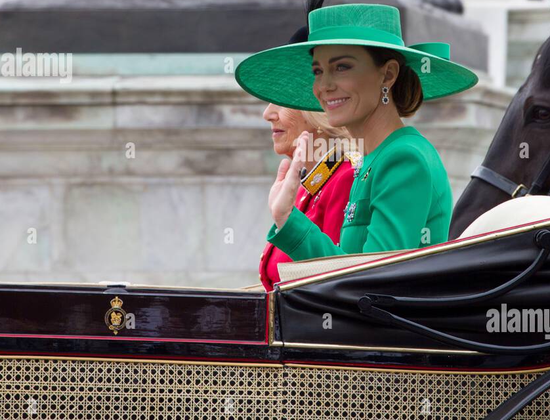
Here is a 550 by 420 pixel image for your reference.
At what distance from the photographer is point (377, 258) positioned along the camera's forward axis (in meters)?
3.08

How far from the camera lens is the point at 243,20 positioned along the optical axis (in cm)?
627

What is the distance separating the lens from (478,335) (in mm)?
3033

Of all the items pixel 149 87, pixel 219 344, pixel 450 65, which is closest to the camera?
pixel 219 344

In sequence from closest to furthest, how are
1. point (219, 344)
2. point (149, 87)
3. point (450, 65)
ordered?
point (219, 344)
point (450, 65)
point (149, 87)

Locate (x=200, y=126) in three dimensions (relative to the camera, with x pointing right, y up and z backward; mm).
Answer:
(-344, 386, -6063)

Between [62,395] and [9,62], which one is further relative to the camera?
[9,62]

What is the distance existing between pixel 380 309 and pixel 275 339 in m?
0.25

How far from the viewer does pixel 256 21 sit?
246 inches

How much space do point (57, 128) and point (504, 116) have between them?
2598 millimetres

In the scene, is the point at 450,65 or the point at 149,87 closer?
the point at 450,65

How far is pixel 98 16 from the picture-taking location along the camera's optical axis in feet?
21.2

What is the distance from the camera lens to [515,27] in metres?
8.51

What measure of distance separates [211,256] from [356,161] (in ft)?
8.74

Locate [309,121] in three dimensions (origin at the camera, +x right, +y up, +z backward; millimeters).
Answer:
(108, 278, -4096)

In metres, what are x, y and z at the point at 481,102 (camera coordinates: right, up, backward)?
(0.98, 0.51, -6.21)

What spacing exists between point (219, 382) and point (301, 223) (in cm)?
48

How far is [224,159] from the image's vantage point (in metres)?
6.22

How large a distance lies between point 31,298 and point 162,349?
32 centimetres

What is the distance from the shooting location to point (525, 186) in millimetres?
4131

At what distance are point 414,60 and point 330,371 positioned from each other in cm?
100

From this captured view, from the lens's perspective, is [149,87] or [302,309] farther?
[149,87]

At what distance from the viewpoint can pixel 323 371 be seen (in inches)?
118
